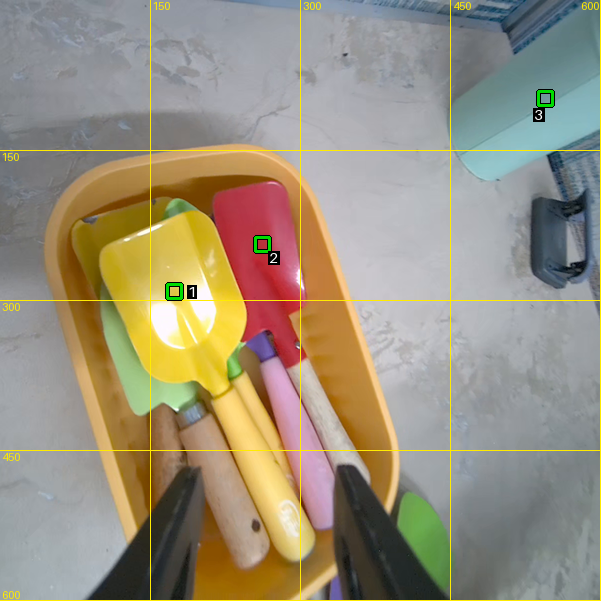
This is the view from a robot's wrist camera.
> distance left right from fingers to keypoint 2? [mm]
5 to the left
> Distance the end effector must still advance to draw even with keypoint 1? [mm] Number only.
106
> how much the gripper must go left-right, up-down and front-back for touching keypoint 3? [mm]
257 to the right, 97 up, 291 forward
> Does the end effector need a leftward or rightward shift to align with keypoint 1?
left
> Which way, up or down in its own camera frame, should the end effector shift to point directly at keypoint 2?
up
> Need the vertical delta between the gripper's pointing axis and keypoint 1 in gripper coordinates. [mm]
3 up
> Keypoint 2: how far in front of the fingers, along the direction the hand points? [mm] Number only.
158
